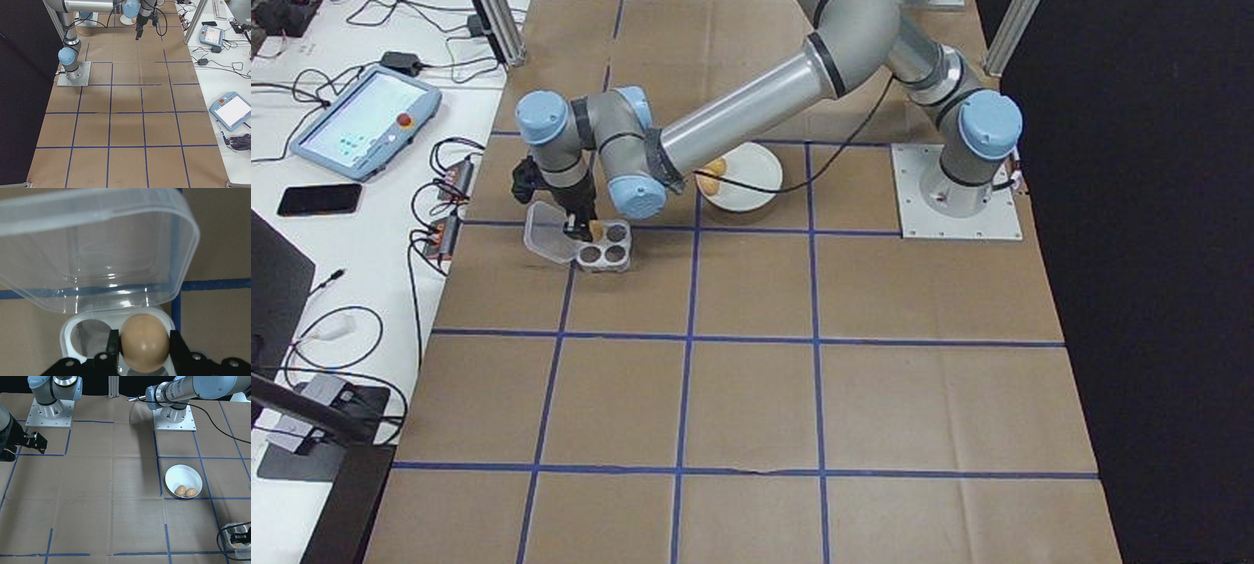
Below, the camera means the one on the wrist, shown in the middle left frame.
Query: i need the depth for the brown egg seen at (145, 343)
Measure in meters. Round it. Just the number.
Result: 0.13
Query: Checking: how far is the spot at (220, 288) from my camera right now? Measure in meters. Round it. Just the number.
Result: 0.18
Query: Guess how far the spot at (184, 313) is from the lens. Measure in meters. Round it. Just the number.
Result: 0.19
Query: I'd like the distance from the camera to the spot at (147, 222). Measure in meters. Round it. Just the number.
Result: 0.17
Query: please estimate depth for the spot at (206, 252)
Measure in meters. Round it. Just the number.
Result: 0.18
